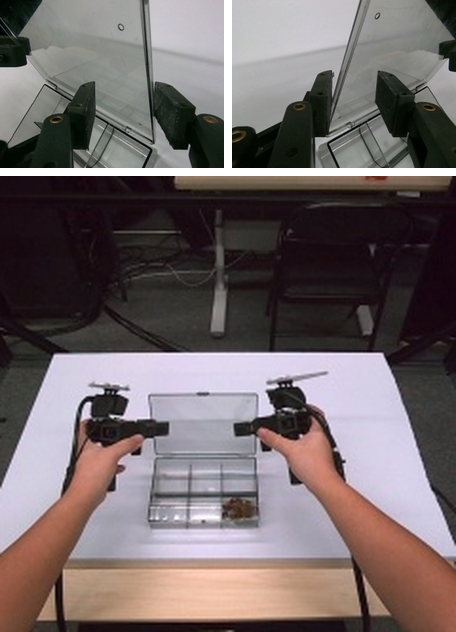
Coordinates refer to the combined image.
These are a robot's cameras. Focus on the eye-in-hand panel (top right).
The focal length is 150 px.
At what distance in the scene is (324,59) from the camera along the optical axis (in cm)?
23.1

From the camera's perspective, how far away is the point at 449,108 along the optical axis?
30.5 cm

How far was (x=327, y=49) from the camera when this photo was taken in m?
0.241

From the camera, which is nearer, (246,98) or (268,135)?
(268,135)

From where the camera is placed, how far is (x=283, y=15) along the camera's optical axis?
0.769 ft

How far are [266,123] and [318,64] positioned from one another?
103 millimetres

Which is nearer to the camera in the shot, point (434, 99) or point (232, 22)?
point (232, 22)

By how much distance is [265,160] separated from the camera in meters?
0.067

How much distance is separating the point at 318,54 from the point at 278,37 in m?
0.061

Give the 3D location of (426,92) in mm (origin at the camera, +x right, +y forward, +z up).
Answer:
(128, 234, -14)

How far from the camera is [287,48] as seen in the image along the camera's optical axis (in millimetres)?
213

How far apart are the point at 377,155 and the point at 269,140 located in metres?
0.164

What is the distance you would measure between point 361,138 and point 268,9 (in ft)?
0.758

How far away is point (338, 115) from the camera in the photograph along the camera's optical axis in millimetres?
142

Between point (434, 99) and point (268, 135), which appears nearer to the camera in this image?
point (268, 135)

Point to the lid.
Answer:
[392, 45]

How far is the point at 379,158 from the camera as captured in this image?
0.198m

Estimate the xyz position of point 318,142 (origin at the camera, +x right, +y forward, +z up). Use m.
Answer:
(-0.030, 0.177, -0.069)
